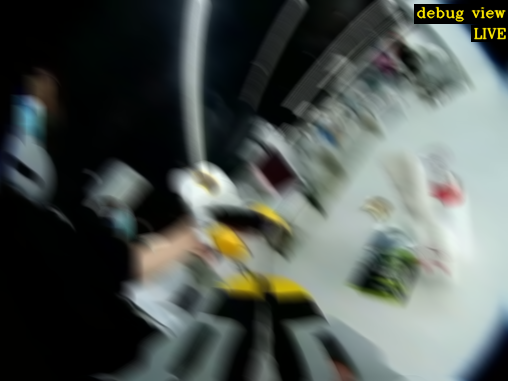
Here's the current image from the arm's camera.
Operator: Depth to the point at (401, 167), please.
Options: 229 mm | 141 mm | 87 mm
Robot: 141 mm
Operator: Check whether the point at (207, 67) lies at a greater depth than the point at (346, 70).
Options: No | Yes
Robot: No
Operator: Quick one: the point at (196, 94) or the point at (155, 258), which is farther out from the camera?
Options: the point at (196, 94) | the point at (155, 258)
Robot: the point at (196, 94)
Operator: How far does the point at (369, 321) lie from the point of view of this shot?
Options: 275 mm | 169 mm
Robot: 169 mm
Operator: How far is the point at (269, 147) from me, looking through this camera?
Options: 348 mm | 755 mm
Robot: 755 mm
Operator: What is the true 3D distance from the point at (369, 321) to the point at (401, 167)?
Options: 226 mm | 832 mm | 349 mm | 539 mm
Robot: 226 mm
